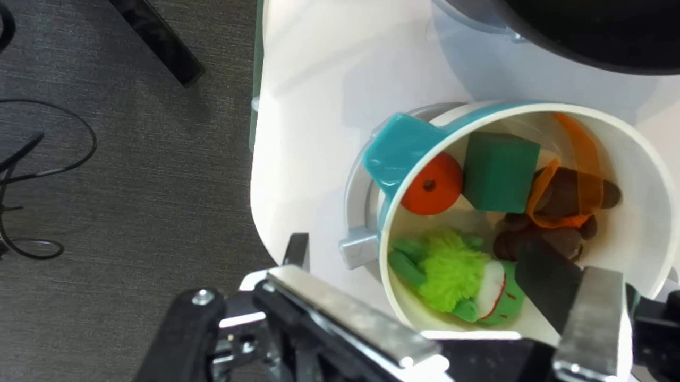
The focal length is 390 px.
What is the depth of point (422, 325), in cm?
20.2
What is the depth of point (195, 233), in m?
1.136
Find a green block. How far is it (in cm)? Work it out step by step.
Location: (501, 157)
Opposite edges: (492, 211), (506, 133)
Span in pixels = √((506 − 492)² + (211 − 133)²) = 79 px
Real span ≈ 3.9 cm
Depth = focal length × real span / span in pixels = 390 × 3.9 / 79 = 19.3 cm
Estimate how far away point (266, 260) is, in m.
1.174
